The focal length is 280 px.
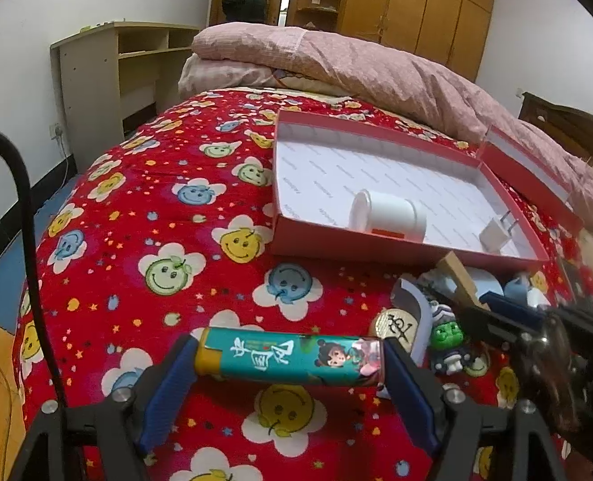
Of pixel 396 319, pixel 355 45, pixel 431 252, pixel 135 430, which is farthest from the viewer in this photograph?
pixel 355 45

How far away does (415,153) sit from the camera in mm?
301

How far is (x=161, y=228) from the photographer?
0.17m

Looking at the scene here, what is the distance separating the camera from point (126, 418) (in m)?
0.06

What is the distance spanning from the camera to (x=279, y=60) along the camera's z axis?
632mm

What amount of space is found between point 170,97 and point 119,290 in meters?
2.21

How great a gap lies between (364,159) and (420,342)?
0.21 metres

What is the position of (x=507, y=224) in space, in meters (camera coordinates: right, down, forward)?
(0.207, -0.022, 0.212)

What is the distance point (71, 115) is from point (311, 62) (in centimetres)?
115.7

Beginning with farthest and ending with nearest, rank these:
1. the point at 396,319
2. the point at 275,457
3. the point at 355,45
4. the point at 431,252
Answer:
1. the point at 355,45
2. the point at 431,252
3. the point at 396,319
4. the point at 275,457

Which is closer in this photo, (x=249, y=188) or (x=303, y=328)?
(x=303, y=328)

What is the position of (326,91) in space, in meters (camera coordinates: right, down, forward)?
(0.085, -0.415, 0.680)

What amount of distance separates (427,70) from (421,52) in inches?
89.32

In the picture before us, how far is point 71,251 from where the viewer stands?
142mm

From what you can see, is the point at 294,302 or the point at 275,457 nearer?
the point at 275,457

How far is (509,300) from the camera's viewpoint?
138mm

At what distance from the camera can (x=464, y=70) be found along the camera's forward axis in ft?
7.17

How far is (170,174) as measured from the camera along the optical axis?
211 millimetres

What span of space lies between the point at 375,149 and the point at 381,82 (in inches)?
20.33

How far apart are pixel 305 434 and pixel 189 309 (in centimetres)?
8.8

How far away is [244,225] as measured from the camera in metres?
0.18

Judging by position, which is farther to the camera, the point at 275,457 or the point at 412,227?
the point at 412,227

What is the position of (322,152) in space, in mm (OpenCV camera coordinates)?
(27, -91, 274)
